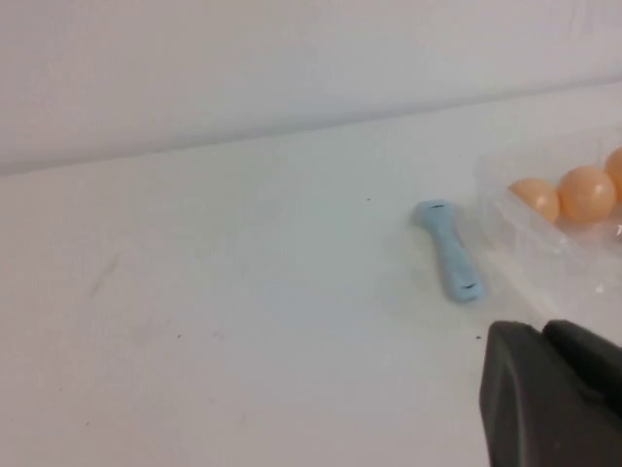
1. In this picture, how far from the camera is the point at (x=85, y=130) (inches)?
It's about 29.7 in away.
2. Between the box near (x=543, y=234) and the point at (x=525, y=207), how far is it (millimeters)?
Approximately 30 mm.
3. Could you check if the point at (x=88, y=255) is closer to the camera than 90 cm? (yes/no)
yes
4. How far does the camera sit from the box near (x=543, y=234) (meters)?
It's 0.386 m away.
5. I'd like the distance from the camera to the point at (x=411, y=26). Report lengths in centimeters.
It's roughly 72.6 cm from the lens.
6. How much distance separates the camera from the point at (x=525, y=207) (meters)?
Estimated at 0.409 m.
